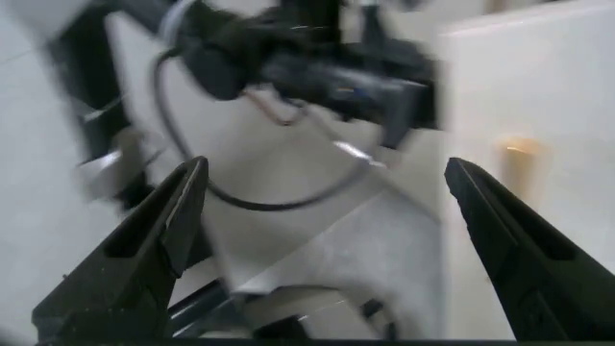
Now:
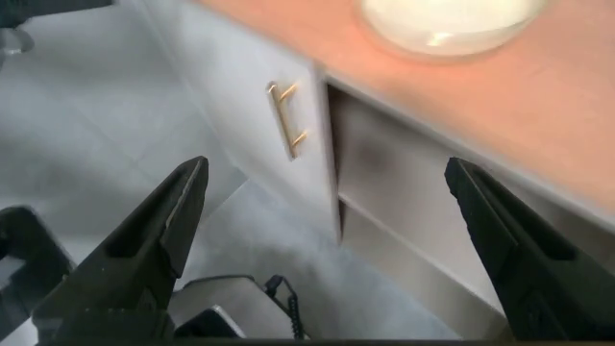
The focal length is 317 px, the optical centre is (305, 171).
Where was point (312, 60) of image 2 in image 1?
out of view
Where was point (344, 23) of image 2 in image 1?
out of view
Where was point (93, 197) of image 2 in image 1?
[243, 155]
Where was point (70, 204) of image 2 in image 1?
[225, 154]
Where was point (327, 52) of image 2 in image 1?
out of view
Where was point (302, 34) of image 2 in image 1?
out of view
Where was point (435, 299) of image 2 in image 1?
out of view
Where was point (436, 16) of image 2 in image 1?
out of view
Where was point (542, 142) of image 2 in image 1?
out of view
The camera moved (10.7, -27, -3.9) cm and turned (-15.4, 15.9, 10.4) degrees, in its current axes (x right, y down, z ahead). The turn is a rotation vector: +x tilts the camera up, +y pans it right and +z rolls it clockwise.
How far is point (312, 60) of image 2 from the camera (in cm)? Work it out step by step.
Same point in image 1: out of view, so can't triangulate
Depth ≈ 28.6 cm
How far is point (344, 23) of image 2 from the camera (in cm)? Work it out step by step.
Same point in image 1: out of view, so can't triangulate
Depth ≈ 29.1 cm
